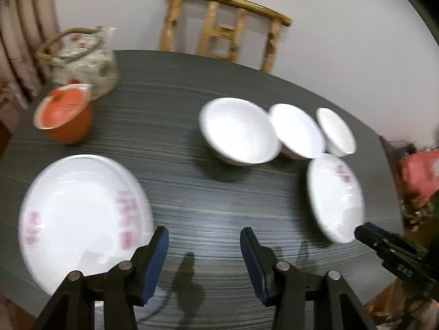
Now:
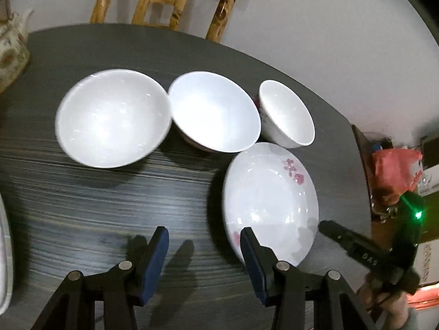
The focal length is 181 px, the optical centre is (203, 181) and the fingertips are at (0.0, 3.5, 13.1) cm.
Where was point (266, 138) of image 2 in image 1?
[326, 150]
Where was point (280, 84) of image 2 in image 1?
[330, 110]
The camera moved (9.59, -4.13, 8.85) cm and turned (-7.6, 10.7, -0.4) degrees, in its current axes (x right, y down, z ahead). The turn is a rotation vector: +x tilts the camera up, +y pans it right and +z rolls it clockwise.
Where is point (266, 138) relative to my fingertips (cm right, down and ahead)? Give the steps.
Match in image 1: (326, 150)
Lens distortion: too large to triangulate
Depth ≈ 24.0 cm
Right of the camera ≈ 8.9 cm
Down from the camera ≈ -6.0 cm
Offset = (right, down, depth) − fingertips = (8.9, -6.0, 24.0) − (0.0, 3.5, 13.1) = (8.9, -9.5, 10.9) cm
Would closing now pinch that exact spot? no
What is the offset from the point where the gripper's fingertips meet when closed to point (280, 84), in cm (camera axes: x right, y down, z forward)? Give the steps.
Match in image 1: (330, 110)
Lens distortion: too large to triangulate
Depth ≈ 24.3 cm
Right of the camera ≈ 12.5 cm
Down from the camera ≈ -15.7 cm
Offset = (right, down, depth) − fingertips = (12.5, -15.7, 24.3) − (0.0, 3.5, 13.1) = (12.5, -19.2, 11.2) cm
Would closing now pinch that exact spot? no
